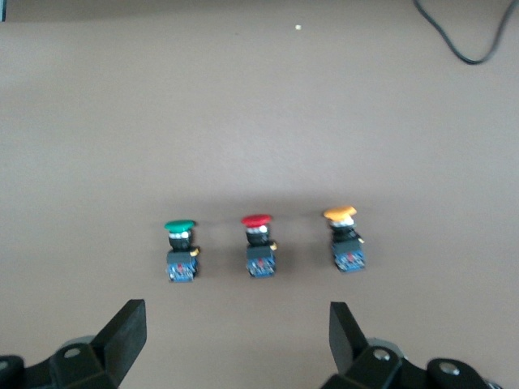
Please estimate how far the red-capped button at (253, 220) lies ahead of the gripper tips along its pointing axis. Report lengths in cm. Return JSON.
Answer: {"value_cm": 23.8}
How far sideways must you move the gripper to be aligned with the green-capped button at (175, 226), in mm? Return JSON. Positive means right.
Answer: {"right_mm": -98}
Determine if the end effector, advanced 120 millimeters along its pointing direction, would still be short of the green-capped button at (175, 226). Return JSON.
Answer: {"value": true}
